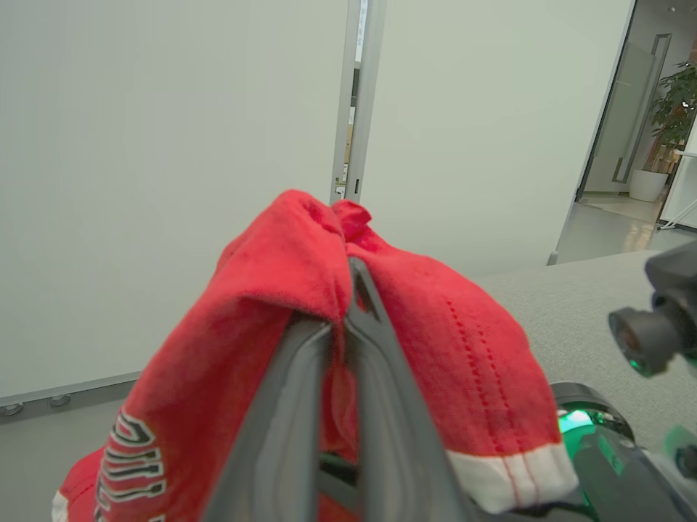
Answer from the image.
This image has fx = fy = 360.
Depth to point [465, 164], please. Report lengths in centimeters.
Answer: 103.9 cm
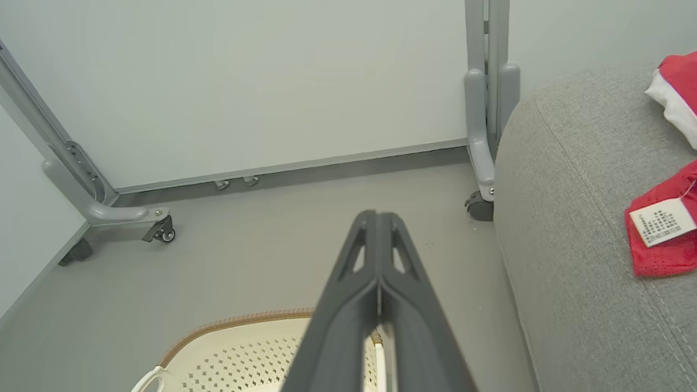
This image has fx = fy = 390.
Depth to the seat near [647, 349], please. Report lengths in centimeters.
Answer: 22.6 cm
